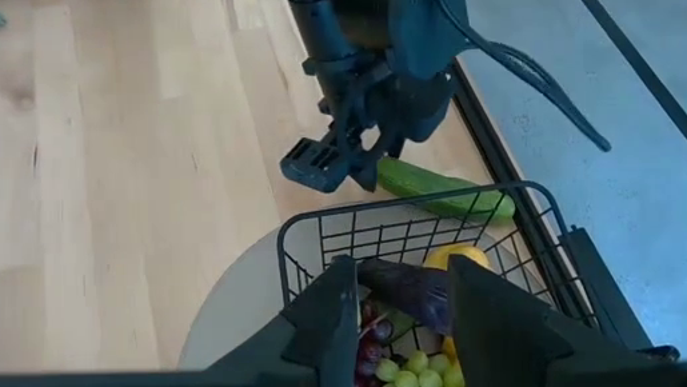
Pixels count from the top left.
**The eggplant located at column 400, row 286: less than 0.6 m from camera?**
Yes

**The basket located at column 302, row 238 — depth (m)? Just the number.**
0.453

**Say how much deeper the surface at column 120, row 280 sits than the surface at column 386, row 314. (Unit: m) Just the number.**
0.075

